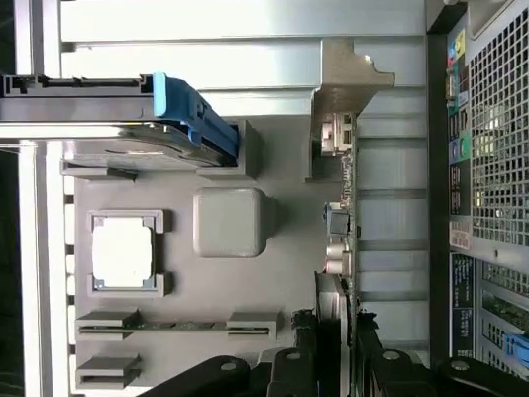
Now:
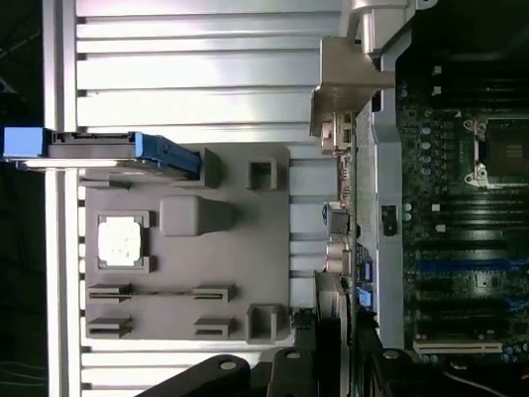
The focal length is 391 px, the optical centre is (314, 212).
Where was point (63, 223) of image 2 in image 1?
[45, 226]
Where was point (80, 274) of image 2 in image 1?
[69, 296]
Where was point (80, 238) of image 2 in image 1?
[68, 247]
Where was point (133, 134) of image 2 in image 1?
[149, 78]
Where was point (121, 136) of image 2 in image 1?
[127, 83]
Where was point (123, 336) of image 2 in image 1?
[129, 384]
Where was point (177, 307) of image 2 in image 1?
[203, 343]
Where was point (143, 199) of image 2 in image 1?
[155, 194]
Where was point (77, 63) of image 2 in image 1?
[61, 4]
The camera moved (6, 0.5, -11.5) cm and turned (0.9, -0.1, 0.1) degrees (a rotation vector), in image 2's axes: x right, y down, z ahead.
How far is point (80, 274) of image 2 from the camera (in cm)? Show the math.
In image 1: (69, 296)
Lens distortion: small
With the camera's turn undone = (69, 296) rotated by (-0.9, 0.1, -0.1) degrees = (69, 303)
Shift in y = 303 − 274 = 29 px
Pixels from centre = 303 − 212 = 91 px
Depth = (focal length × move down − pixels from centre × move ahead) ÷ shift = (391 × 0.5 − 91 × (-11.5)) ÷ 29 = (195.5 − (-1046.5)) ÷ 29 = 1242 ÷ 29 = 42.8 cm
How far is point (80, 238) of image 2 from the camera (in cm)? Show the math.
In image 1: (68, 247)
Lens distortion: small
With the camera's turn undone = (68, 247) rotated by (-0.9, 0.1, -0.1) degrees = (69, 254)
Shift in y = 254 − 238 = 16 px
Pixels from centre = 254 − 212 = 42 px
Depth = (focal length × move down − pixels from centre × move ahead) ÷ shift = (391 × 0.5 − 42 × (-11.5)) ÷ 16 = (195.5 − (-483)) ÷ 16 = 678.5 ÷ 16 = 42.4 cm
